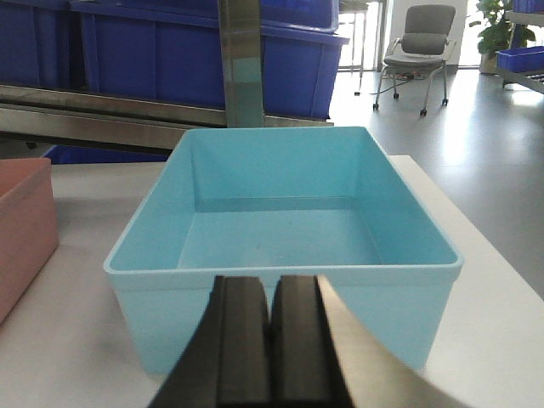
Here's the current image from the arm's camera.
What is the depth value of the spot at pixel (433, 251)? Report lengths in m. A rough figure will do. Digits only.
0.32
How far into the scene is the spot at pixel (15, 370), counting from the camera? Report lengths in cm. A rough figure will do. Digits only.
34
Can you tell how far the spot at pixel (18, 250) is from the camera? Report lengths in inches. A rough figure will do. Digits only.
15
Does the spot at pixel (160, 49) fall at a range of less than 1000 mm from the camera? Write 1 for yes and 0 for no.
1
